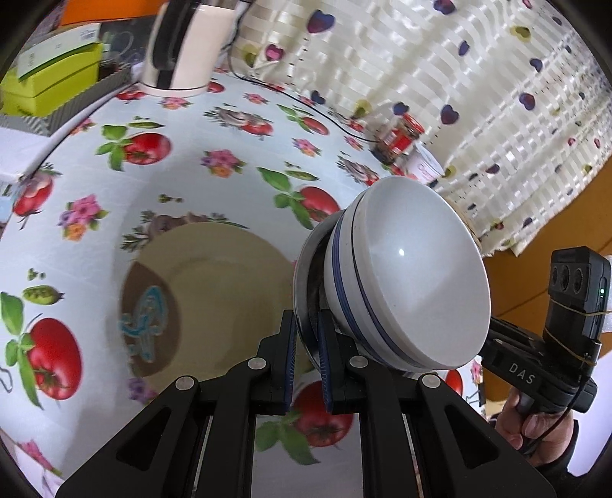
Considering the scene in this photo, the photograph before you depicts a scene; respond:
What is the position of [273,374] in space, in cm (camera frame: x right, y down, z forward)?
(-1.1, 4.1, 7.4)

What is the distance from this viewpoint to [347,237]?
0.105 m

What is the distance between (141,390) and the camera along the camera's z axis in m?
0.122

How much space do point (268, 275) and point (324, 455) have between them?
6.93 inches

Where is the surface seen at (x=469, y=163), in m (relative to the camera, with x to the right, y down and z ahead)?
(0.552, -0.312, 0.600)

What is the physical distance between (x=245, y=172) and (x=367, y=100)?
1.491ft

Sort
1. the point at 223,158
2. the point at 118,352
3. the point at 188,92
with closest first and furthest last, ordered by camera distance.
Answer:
1. the point at 118,352
2. the point at 223,158
3. the point at 188,92

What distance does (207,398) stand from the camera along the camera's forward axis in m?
0.062

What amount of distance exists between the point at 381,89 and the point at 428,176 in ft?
0.854

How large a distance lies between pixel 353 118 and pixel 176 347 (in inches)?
25.93

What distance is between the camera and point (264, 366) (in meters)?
0.075

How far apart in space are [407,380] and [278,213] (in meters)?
0.232

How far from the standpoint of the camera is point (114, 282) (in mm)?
148

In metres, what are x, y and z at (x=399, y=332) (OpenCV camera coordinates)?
(0.040, 0.031, 0.089)

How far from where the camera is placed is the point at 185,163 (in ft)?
0.782

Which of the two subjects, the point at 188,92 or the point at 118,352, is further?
the point at 188,92

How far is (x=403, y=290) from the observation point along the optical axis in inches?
5.78

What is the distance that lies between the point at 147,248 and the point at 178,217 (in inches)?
2.72

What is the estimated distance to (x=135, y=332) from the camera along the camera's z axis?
0.384 ft

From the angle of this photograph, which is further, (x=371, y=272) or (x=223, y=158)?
(x=223, y=158)

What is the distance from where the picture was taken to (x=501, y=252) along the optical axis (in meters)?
0.831

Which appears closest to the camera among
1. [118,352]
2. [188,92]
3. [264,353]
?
[264,353]

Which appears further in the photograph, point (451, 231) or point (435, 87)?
point (435, 87)
